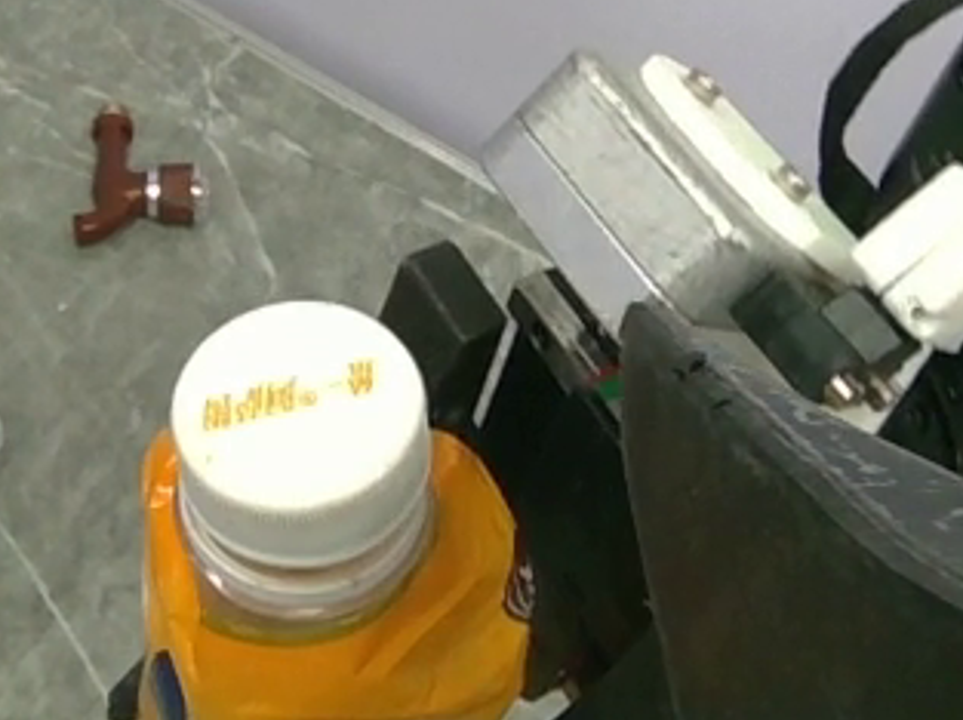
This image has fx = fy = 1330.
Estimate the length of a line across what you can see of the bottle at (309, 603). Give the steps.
Physical size: about 5.1 cm
Opposite edges: (146, 603), (524, 603)
Apparent size = 524 - 146 = 378 px
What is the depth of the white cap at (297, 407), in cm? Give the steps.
Physical size: about 3.1 cm
Opposite edges: (288, 302), (312, 572)
Apparent size = sqrt((312 - 288)^2 + (572 - 302)^2) = 271 px
Depth = focal length * physical size / apparent size = 1330 * 3.1 / 271 = 15.2 cm
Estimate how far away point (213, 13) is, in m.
0.982
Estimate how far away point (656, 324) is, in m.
0.134
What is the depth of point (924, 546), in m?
0.080
